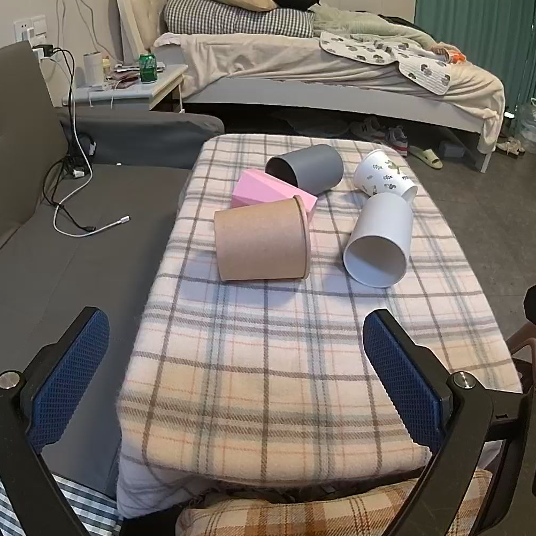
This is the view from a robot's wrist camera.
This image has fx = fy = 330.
Operator: With the camera turning rightward, would whatever is at the centre of the current view leave the shot earlier or later than the plain white cup located at x=376, y=255?
[a] earlier [b] later
Robot: a
Operator: Would the claim 'the plain white cup located at x=376, y=255 sits to the left of the brown paper cup located at x=263, y=240 from the camera's view' be accurate?
[a] yes [b] no
Robot: b
